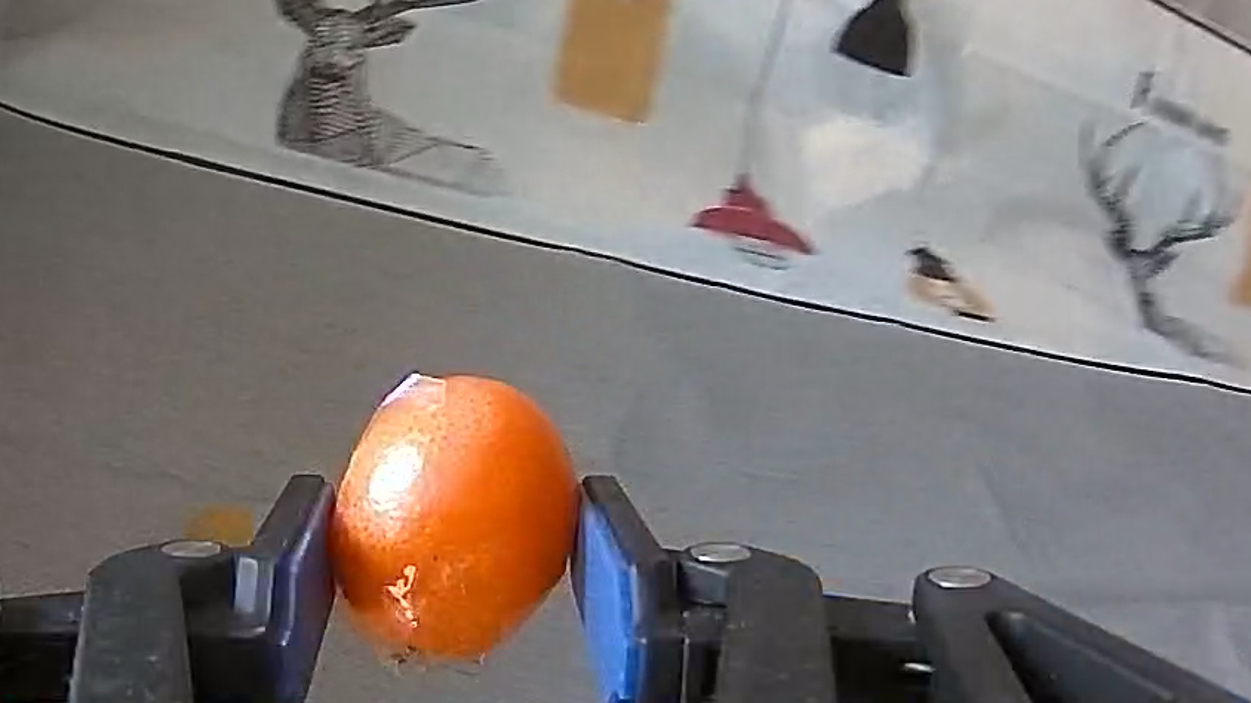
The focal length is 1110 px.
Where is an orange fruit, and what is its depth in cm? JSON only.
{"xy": [454, 521], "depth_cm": 13.4}
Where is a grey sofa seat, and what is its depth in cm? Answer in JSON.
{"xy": [137, 316], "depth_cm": 40.5}
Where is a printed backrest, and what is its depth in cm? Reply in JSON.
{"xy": [639, 20], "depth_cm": 63.6}
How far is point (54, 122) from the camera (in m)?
0.498
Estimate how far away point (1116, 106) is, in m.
0.702
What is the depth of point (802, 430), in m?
0.482
